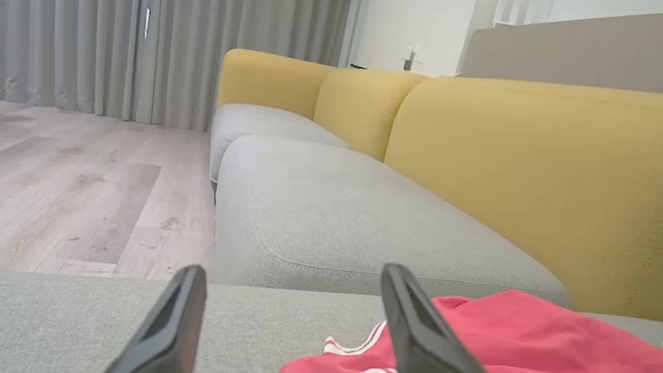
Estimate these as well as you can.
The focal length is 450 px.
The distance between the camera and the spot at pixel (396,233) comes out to 0.75 m.
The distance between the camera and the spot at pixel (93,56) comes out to 3.23 m.
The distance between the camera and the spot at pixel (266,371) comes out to 0.29 m.
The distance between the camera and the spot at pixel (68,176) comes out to 1.78 m.
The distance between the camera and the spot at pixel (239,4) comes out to 3.43 m.
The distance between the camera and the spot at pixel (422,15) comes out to 2.36 m.
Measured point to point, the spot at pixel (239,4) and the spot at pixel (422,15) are 1.63 m apart.
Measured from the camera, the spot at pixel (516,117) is 1.10 m away.
